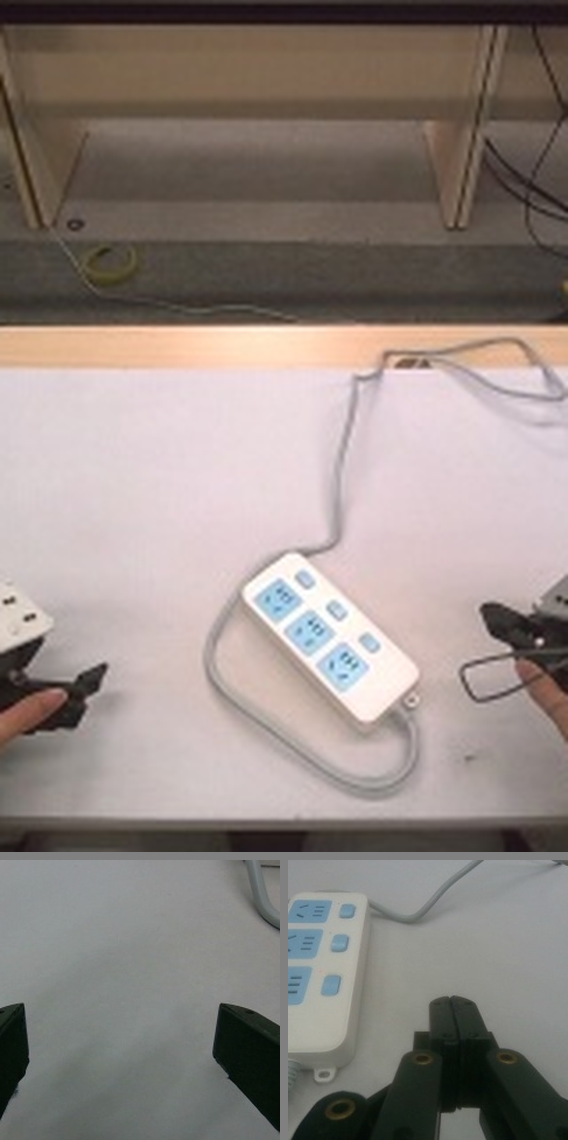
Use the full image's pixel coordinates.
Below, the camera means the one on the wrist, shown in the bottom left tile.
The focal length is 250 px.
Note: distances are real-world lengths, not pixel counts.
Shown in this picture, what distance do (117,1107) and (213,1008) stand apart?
2.66 inches

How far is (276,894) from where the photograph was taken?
0.174 metres

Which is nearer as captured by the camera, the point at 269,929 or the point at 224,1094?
the point at 224,1094

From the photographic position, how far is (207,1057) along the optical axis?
123mm

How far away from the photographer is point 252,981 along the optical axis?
14.3 cm

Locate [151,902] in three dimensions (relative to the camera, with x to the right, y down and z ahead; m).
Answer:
(0.007, -0.065, 0.170)

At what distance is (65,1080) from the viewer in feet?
0.374

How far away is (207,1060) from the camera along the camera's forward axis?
0.122m

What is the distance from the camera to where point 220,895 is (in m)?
0.174

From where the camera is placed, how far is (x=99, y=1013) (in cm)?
13.1

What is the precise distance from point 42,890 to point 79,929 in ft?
0.164

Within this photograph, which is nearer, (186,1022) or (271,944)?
(186,1022)

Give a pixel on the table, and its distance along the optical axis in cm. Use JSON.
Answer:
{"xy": [88, 948], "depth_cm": 15.1}

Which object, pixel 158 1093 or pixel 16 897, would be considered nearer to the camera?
pixel 158 1093

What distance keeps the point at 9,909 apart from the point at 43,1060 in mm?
114

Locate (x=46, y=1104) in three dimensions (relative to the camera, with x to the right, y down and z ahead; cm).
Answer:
(-4.2, 4.7, 10.9)

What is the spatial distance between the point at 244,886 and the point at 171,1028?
11.5 cm

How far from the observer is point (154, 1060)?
12.1 cm
